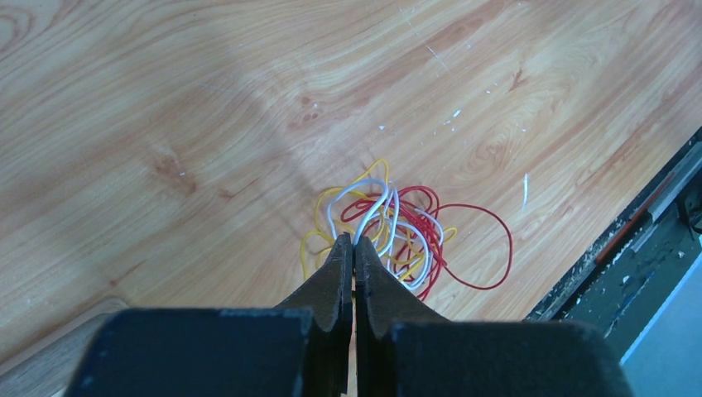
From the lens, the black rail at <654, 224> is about 43.4 centimetres away.
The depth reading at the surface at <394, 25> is 25.4 centimetres.
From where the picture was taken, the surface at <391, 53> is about 25.6 centimetres away.
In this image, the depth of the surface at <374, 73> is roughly 25.2 centimetres.
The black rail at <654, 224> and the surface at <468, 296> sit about 29.9 centimetres from each other.
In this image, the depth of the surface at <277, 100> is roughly 22.5 centimetres.
